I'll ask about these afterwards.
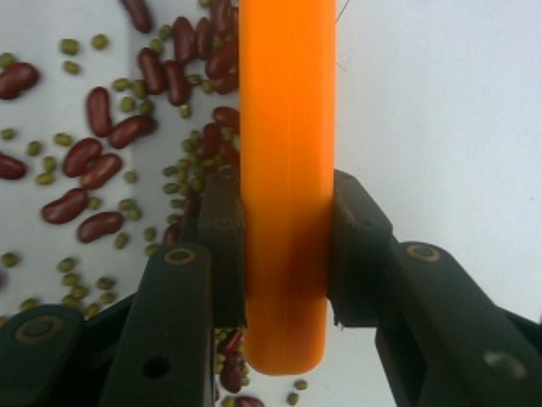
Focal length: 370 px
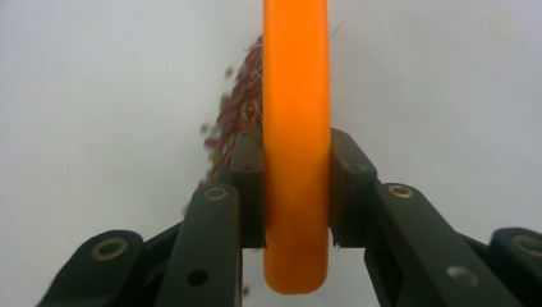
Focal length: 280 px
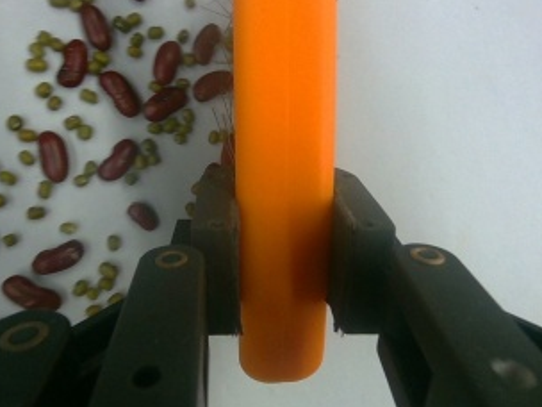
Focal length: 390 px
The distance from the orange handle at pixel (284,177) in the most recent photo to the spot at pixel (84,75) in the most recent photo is 0.091 m.
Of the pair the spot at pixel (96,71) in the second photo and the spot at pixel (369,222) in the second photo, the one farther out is the spot at pixel (96,71) in the second photo.
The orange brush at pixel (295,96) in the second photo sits 0.088 m from the camera.
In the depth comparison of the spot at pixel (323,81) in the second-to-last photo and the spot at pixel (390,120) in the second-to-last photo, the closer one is the spot at pixel (323,81) in the second-to-last photo.
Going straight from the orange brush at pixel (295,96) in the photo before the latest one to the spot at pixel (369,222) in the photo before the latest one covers 0.044 m.
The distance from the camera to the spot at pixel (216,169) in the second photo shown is 0.182 m.
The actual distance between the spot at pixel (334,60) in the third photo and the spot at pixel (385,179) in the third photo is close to 0.121 m.
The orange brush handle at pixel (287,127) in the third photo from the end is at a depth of 0.072 m.
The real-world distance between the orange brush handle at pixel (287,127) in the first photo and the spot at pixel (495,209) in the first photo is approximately 0.195 m.
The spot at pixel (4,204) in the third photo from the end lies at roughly 0.111 m from the camera.
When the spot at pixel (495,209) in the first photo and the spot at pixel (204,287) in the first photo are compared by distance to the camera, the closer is the spot at pixel (204,287) in the first photo.
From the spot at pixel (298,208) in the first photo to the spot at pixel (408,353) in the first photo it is 0.032 m.
